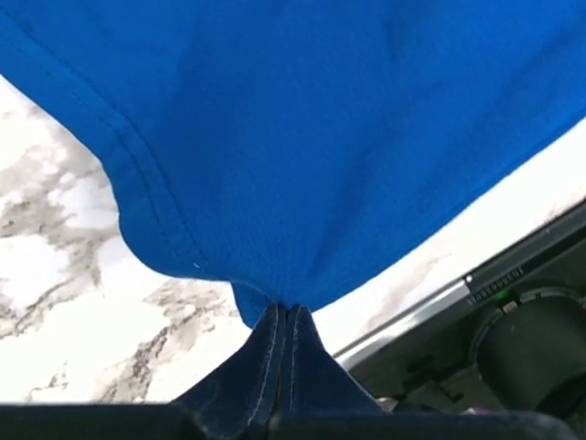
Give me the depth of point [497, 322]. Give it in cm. 25.5
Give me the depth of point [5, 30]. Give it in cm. 18.0
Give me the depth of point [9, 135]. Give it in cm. 19.5
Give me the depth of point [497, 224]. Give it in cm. 24.4
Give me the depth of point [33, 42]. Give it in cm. 18.3
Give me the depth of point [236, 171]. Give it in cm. 21.6
